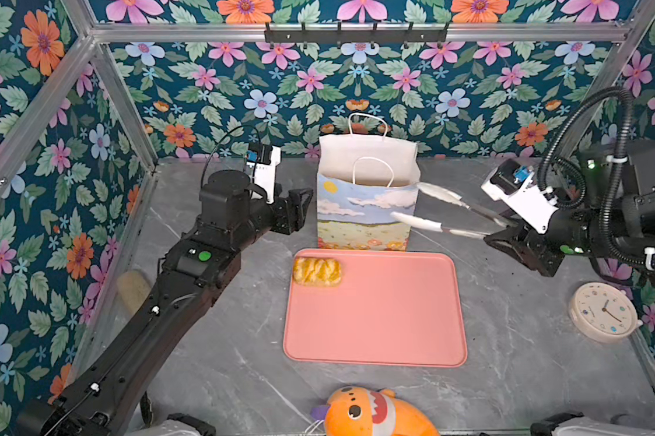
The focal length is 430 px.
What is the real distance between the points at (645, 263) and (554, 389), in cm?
57.6
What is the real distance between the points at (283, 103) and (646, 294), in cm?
96.3
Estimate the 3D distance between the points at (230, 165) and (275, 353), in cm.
57.3
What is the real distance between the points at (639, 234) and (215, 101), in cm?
97.6
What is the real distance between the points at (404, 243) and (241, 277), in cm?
39.2
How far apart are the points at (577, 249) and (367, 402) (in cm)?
44.6
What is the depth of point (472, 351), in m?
0.886
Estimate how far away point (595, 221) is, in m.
0.471
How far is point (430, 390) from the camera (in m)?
0.843
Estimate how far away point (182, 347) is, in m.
0.900
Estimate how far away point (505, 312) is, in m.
0.946
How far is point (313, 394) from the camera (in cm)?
84.2
